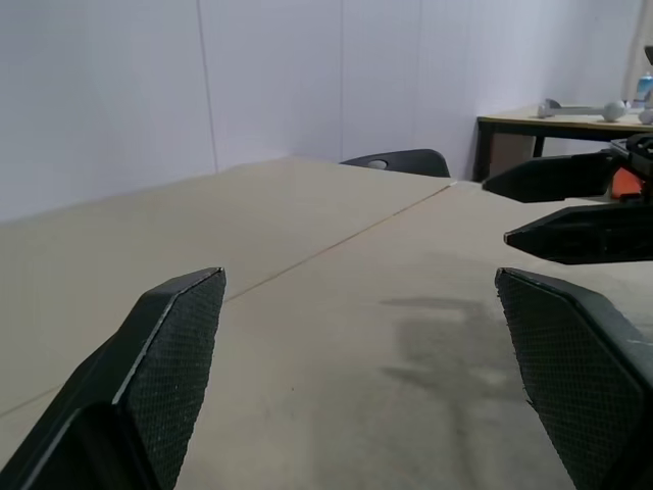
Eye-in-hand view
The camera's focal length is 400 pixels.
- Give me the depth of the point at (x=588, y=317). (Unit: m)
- 0.069 metres.
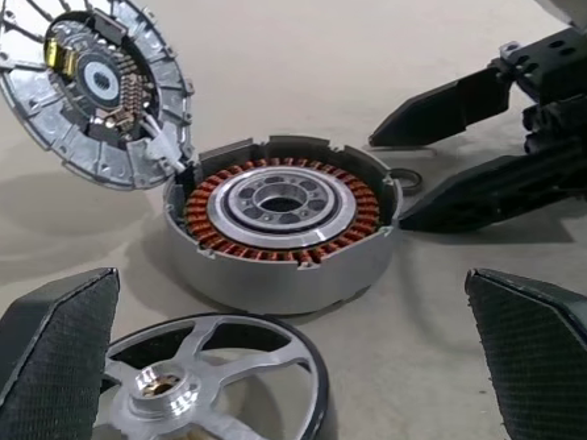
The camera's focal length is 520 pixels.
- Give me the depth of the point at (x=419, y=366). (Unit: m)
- 0.172 metres.
